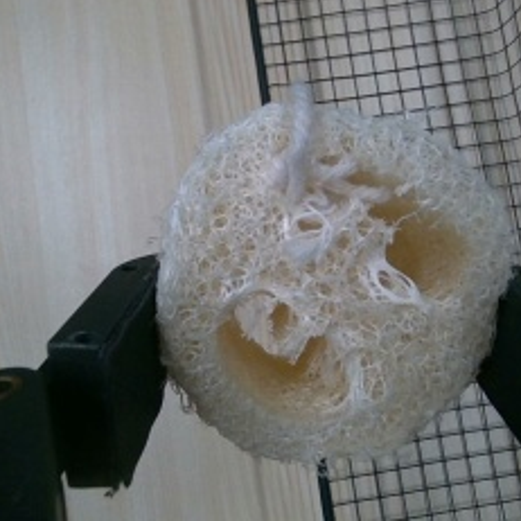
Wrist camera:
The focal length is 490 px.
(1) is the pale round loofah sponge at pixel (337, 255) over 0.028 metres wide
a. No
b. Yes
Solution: b
